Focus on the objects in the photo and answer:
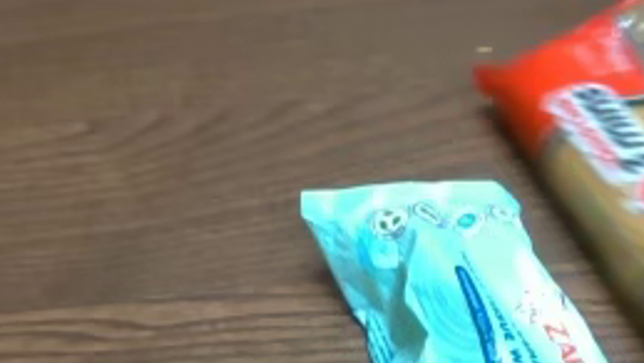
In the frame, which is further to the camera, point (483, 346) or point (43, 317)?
point (43, 317)

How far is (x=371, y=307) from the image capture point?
28.7 centimetres

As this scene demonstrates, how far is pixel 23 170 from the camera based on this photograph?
36.6 cm

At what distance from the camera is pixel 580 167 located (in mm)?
314

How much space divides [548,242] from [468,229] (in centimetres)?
5.5

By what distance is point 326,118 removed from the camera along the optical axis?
38.5cm

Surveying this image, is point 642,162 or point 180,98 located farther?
point 180,98

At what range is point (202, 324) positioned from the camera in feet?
0.957

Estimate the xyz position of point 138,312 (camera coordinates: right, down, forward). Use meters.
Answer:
(-0.070, 0.049, 0.298)

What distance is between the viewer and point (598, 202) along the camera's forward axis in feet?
0.989

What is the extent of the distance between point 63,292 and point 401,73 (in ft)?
0.649

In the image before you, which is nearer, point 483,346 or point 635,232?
point 483,346

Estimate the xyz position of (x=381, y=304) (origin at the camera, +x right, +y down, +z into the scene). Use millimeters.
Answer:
(20, 43, 282)

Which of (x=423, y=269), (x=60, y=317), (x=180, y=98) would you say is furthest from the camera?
(x=180, y=98)

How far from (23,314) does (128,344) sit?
0.152 feet

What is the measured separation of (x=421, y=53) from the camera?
42.2 cm

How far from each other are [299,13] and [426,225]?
21.4 cm

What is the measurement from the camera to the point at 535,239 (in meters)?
0.319

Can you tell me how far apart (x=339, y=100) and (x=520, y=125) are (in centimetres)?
8.9

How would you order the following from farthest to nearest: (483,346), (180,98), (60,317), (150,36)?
(150,36), (180,98), (60,317), (483,346)

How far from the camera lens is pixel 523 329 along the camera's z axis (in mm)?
250

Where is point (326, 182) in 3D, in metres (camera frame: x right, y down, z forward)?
(0.002, 0.001, 0.349)

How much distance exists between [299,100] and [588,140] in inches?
5.47
